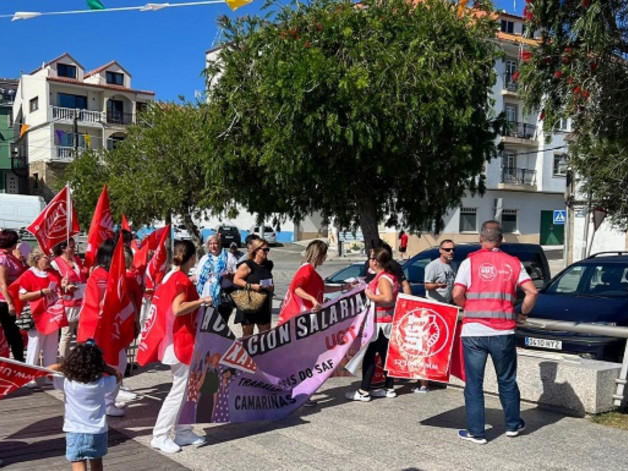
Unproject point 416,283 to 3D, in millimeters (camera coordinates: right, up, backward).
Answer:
(1746, -818, -12618)

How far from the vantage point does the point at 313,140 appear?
10963mm

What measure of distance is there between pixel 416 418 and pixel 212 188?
801 centimetres

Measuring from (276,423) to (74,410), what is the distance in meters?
2.62

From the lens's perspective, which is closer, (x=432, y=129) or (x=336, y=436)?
(x=336, y=436)

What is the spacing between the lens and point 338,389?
27.9 ft

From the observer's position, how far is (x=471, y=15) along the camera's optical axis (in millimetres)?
11758

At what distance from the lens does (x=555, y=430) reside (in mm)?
6739

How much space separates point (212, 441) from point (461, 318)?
109 inches

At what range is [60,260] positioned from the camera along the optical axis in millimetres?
8712

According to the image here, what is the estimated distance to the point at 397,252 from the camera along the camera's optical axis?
4236 centimetres

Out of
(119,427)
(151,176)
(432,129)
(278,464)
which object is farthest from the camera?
(151,176)

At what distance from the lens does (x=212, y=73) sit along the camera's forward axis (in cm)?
1252

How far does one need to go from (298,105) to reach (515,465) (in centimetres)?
632

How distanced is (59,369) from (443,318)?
12.3 ft

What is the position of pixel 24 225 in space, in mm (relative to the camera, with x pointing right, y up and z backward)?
(-14768, 512, -37321)

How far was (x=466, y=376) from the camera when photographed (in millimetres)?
6349

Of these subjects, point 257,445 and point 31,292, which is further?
point 31,292

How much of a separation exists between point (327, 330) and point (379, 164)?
4365 mm

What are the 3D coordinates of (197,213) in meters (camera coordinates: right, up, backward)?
(-3.16, 0.60, -19.95)

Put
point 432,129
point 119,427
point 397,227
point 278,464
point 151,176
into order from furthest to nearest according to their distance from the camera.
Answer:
point 151,176
point 397,227
point 432,129
point 119,427
point 278,464

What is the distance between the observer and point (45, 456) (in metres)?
5.87

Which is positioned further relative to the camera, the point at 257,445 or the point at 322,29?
the point at 322,29
